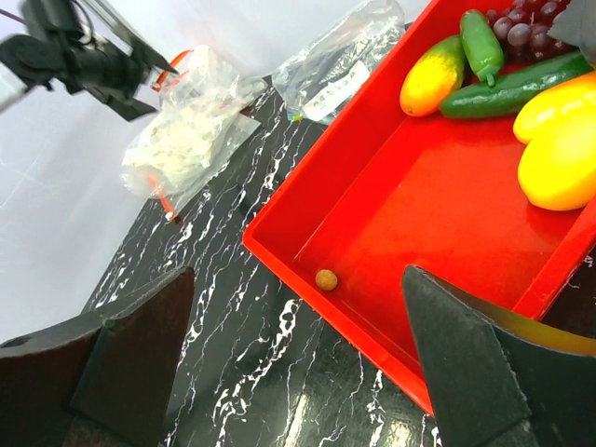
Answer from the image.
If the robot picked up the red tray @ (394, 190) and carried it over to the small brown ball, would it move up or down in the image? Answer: down
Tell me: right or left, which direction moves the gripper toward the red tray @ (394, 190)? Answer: right
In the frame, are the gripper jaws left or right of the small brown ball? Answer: left
